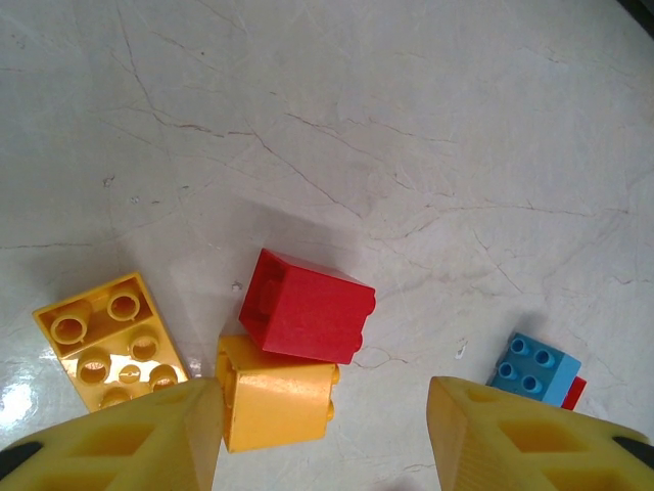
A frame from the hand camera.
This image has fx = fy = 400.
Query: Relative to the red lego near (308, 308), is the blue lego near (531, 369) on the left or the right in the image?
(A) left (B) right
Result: B
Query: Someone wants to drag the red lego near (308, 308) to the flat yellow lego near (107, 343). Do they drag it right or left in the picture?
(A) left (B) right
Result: A
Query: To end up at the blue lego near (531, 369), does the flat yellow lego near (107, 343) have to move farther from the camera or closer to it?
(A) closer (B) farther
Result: B
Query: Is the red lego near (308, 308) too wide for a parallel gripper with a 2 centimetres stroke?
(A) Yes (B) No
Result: A
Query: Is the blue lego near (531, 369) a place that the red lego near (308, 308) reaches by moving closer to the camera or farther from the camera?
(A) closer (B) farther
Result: B
